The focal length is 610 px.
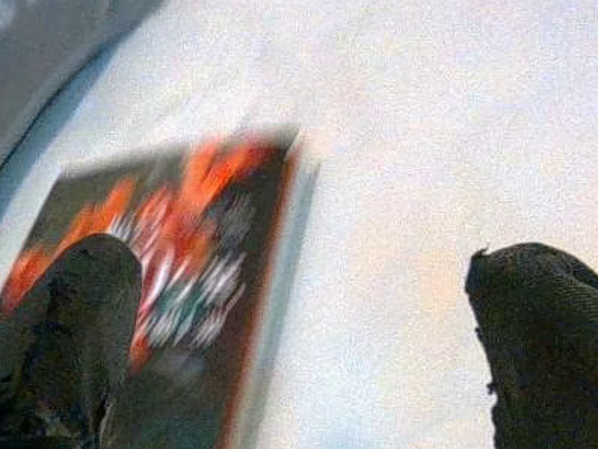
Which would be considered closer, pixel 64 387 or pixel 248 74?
pixel 64 387

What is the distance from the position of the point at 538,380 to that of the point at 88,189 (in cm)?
27.3

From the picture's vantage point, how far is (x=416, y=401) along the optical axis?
0.650 feet

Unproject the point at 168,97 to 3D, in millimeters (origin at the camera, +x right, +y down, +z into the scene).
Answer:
(-78, -75, 363)

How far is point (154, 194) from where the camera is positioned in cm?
28.2

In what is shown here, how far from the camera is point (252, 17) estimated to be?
0.387m

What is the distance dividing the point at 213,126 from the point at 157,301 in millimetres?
117

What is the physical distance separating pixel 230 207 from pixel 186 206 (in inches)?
0.93

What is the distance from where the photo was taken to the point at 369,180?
26.4cm

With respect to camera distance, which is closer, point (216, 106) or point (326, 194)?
point (326, 194)

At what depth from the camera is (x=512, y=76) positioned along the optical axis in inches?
10.76

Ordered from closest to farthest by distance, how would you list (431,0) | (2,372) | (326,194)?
(2,372) < (326,194) < (431,0)

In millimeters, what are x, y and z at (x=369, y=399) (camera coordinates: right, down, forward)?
(23, 58, 204)

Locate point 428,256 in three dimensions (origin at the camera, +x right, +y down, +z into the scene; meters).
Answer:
(0.047, 0.012, 0.230)

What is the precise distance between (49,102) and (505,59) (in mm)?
280

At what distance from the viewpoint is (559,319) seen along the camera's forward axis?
7.9cm

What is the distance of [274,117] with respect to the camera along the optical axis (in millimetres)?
312

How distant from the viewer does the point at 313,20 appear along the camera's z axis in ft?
1.175

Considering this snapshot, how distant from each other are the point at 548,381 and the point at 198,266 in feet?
0.594

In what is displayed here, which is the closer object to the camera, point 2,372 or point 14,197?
point 2,372

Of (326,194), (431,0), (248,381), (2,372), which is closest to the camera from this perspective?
(2,372)

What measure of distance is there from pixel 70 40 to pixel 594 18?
11.77 inches

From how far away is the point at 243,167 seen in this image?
0.267 metres
